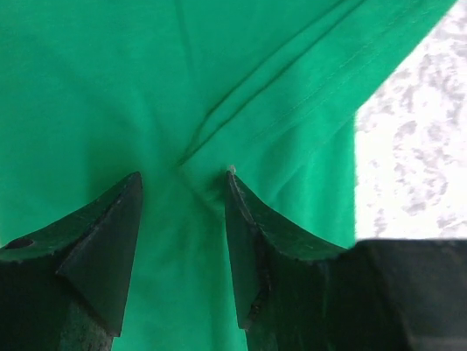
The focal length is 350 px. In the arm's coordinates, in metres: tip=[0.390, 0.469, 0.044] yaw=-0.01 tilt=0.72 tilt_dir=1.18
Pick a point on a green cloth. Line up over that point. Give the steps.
Green cloth: at (176, 57)
Where the gripper would land: (167, 165)
Gap right in the image ~ 0.005 m
Gap up in the image ~ 0.053 m
Image right, in the arm's axes = (cos(yaw), sin(yaw)) = (cos(-0.01), sin(-0.01)) = (1.000, -0.010)
Image up, in the arm's axes = (-sin(yaw), cos(yaw)) = (0.010, 1.000)
Move = gap right * image right + gap up * image up = 0.005 * (1.000, -0.010) + 0.053 * (0.010, 1.000) = (0.006, 0.053) m
New position = tip + move = (0.390, 0.469) + (0.006, 0.053) = (0.396, 0.522) m
Length of the move = sqrt(0.006**2 + 0.053**2) = 0.053 m
Lined up before moving (within 0.02 m)? 0.053 >= 0.02, so no
